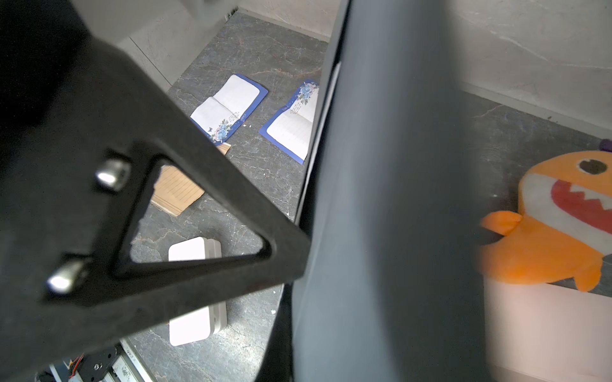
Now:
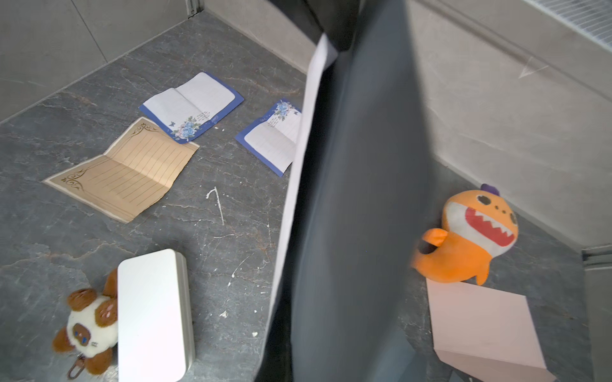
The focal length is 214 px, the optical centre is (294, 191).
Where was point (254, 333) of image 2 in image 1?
[273, 311]
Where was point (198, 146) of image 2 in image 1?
[230, 145]
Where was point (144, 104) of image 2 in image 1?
[191, 116]
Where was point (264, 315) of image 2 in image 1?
[282, 296]
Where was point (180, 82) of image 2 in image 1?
[216, 90]
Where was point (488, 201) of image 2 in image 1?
[600, 169]
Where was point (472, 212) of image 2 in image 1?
[564, 188]
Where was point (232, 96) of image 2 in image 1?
[258, 91]
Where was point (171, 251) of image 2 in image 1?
[201, 238]
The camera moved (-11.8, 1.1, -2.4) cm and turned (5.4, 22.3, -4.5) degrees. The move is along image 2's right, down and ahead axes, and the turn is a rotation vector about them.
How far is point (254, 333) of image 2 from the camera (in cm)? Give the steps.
Same point in image 1: (273, 311)
Lens distortion: small, but non-square pixels can throw off triangulation
Depth ≈ 31.3 cm
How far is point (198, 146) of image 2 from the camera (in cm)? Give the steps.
Same point in image 1: (230, 145)
Lens distortion: small
Corrected for the turn = (230, 145) rotated by (-5.4, -22.3, 4.5) degrees = (128, 149)
Shift in x = 128 - 198 = -70 px
Pixels from centre = 128 - 294 = -166 px
Depth = (focal length × move right - pixels from centre × move ahead) / shift = (214 × (-11.8) - (-166) × (-2.4)) / (-70) = (-2525.2 - 398.4) / (-70) = -2923.6 / (-70) = 41.8 cm
